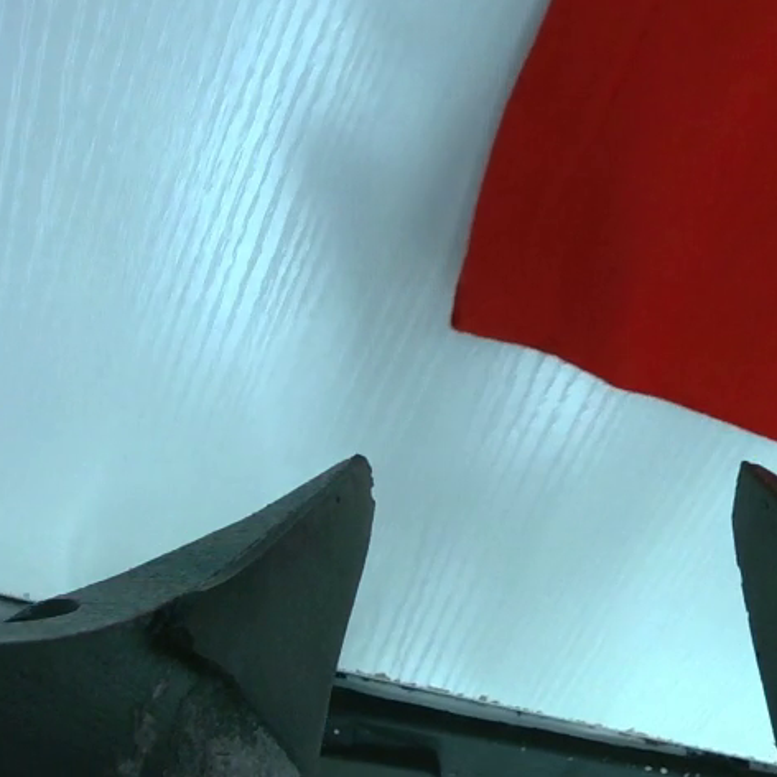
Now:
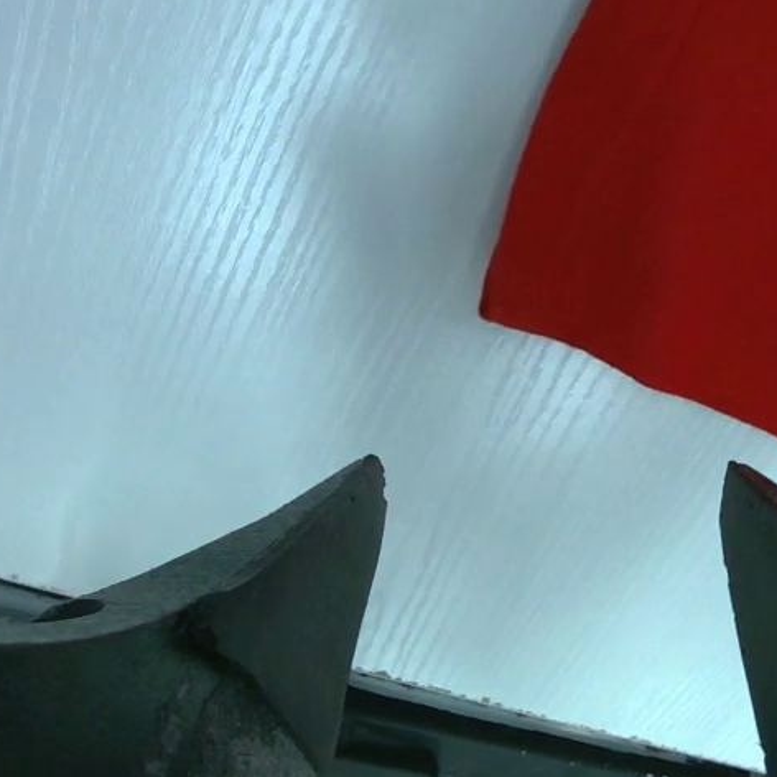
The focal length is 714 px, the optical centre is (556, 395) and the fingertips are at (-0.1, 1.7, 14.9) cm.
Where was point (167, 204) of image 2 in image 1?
[155, 237]
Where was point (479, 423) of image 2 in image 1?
[461, 429]
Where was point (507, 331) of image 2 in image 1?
[480, 341]
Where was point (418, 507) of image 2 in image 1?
[408, 511]
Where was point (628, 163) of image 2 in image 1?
[585, 176]
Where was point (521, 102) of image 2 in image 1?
[486, 113]
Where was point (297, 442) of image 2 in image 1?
[287, 454]
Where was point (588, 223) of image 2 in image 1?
[550, 235]
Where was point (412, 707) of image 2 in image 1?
[412, 708]
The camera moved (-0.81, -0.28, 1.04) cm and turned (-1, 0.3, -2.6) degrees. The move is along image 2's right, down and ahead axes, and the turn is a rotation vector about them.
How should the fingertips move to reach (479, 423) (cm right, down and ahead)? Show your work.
Match in image 1: (461, 429)
Lens distortion: small
Without the rotation = (461, 429) rotated by (1, -0.3, 2.6) degrees = (456, 412)
Disparity in x = 456 - 479 = -23 px
Pixels from centre = 456 - 556 = -100 px
Depth = (focal length * move right - pixels from centre * move ahead) / disparity = (714 * (-0.81) - (-100) * 1.04) / (-23) = (-578.34 - (-104)) / (-23) = -474.34 / (-23) = 20.6 cm
Right of the camera = (x - centre x) * depth / focal length = (479 - 556) * 20.6 / 714 = -2.2 cm
Down from the camera = (y - centre y) * depth / focal length = (423 - 395) * 20.6 / 714 = 0.8 cm
From the fingertips = (right, down, depth) - fingertips = (-2.2, 0.8, 20.6) - (-0.1, 1.7, 14.9) = (-2.1, -0.9, 5.7) cm
Would the fingertips close on that exact spot? no
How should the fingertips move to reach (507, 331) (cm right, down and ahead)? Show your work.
Match in image 1: (480, 341)
Lens distortion: small
Without the rotation = (480, 341) rotated by (1, -0.3, 2.6) degrees = (479, 325)
Disparity in x = 479 - 507 = -28 px
Pixels from centre = 479 - 556 = -77 px
Depth = (focal length * move right - pixels from centre * move ahead) / disparity = (714 * (-0.81) - (-77) * 1.04) / (-28) = (-578.34 - (-80.08)) / (-28) = -498.26 / (-28) = 17.8 cm
Right of the camera = (x - centre x) * depth / focal length = (507 - 556) * 17.8 / 714 = -1.2 cm
Down from the camera = (y - centre y) * depth / focal length = (331 - 395) * 17.8 / 714 = -1.6 cm
From the fingertips = (right, down, depth) - fingertips = (-1.2, -1.6, 17.8) - (-0.1, 1.7, 14.9) = (-1.1, -3.3, 2.9) cm
Would the fingertips close on that exact spot? no
